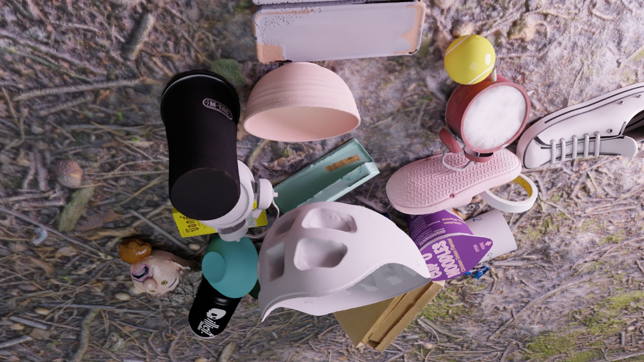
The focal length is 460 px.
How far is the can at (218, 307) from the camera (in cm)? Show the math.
Edges: (219, 292), (196, 335)
Physical size across the view ≈ 9.5 cm
Apparent size = √((219 - 196)² + (335 - 292)²) = 49 px
Depth = focal length · physical size / apparent size = 460 · 9.5 / 49 = 89.2 cm
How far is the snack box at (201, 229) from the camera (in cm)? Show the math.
Edges: (174, 221), (267, 223)
Physical size across the view ≈ 15.6 cm
Apparent size = √((267 - 174)² + (223 - 221)²) = 93 px
Depth = focal length · physical size / apparent size = 460 · 15.6 / 93 = 77.2 cm
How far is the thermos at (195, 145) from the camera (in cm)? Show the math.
Edges: (199, 70), (200, 220)
Physical size across the view ≈ 18.3 cm
Apparent size = √((200 - 199)² + (220 - 70)²) = 150 px
Depth = focal length · physical size / apparent size = 460 · 18.3 / 150 = 56.1 cm
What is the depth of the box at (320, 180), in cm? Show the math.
Edges: (279, 208), (369, 154)
Physical size across the view ≈ 17.2 cm
Apparent size = √((369 - 279)² + (208 - 154)²) = 105 px
Depth = focal length · physical size / apparent size = 460 · 17.2 / 105 = 75.4 cm
